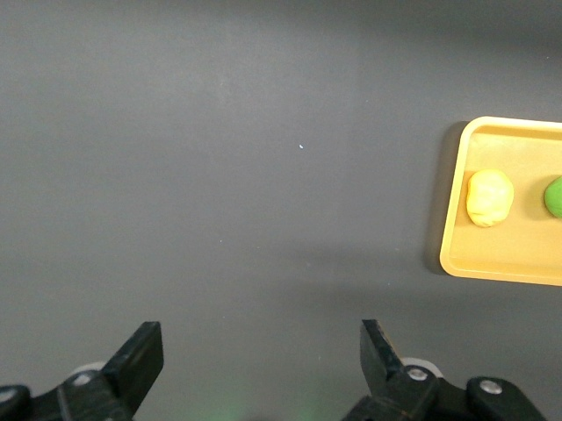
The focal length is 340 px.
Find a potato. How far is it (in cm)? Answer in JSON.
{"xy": [489, 197], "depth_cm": 52.1}
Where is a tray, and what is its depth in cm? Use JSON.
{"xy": [457, 255], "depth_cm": 59.4}
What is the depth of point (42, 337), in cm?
65.1
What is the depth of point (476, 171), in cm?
56.6
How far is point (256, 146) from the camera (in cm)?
57.2
